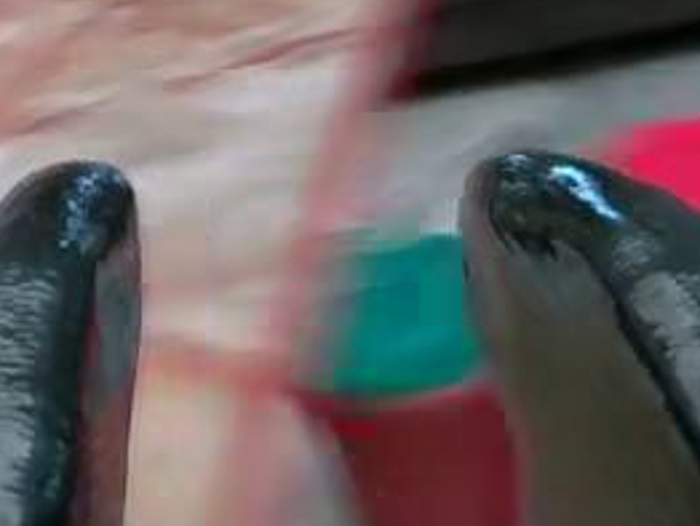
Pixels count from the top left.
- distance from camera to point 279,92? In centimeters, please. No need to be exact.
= 39
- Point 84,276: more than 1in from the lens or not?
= Yes.
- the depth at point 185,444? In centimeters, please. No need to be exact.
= 23
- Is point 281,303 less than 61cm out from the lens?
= Yes.
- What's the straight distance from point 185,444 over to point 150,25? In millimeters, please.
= 310
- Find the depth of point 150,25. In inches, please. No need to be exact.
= 20
